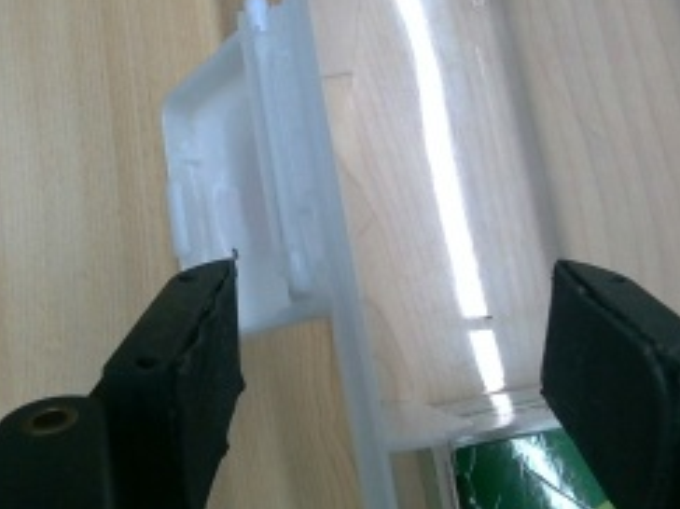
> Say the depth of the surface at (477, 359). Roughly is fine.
8 inches
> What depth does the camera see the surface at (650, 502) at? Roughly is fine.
3 inches
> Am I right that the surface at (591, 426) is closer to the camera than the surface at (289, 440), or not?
Yes
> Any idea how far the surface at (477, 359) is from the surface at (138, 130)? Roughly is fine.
6 inches
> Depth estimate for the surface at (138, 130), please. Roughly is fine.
9 inches
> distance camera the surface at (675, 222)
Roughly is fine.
8 inches
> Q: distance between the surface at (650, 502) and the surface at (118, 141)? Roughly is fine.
8 inches
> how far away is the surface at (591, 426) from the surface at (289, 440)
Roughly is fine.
5 inches
